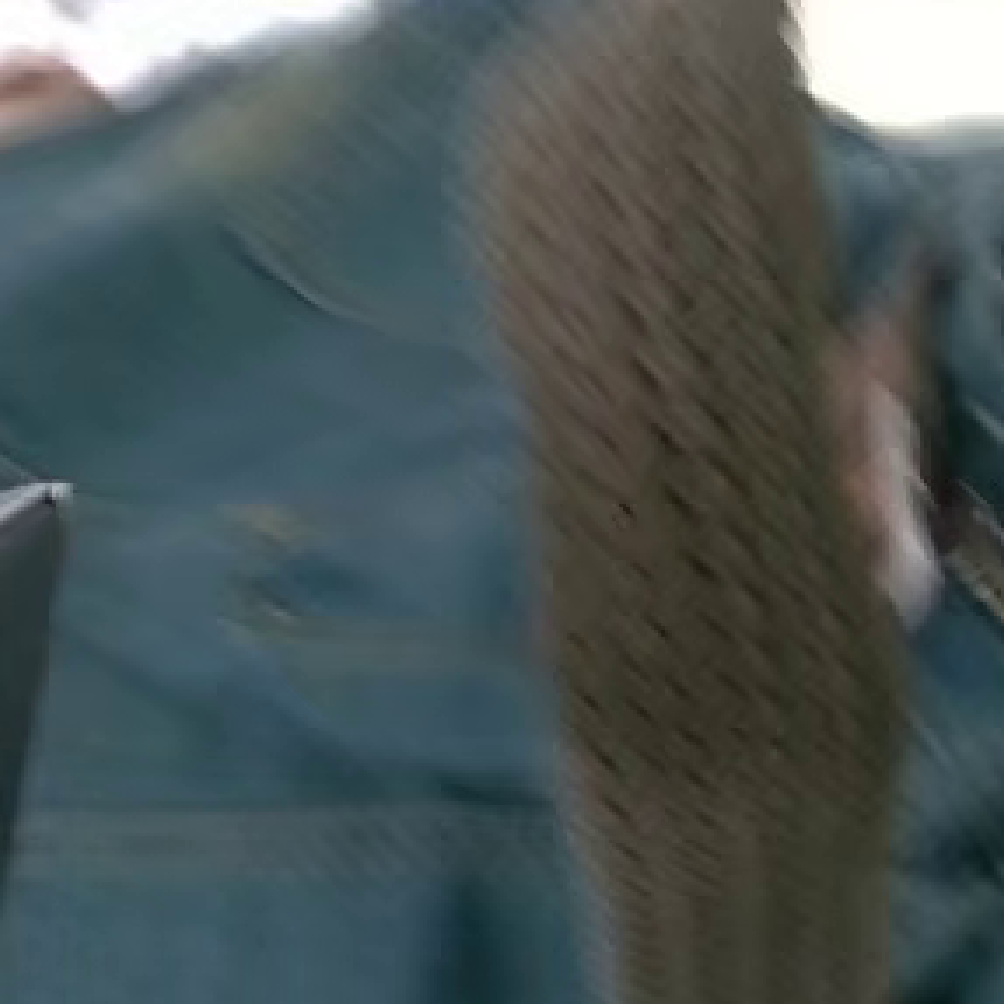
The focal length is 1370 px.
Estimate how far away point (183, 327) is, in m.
0.33
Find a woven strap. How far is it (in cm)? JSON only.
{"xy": [725, 641], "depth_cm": 10.4}
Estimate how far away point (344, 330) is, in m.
0.33
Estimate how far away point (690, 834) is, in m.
0.11
